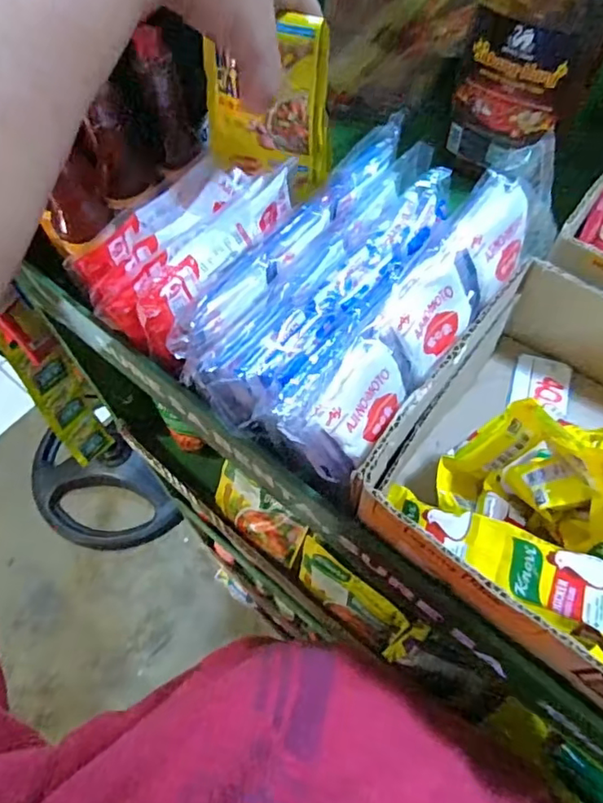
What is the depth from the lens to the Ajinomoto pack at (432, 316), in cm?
29.3
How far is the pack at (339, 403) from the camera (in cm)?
27.5
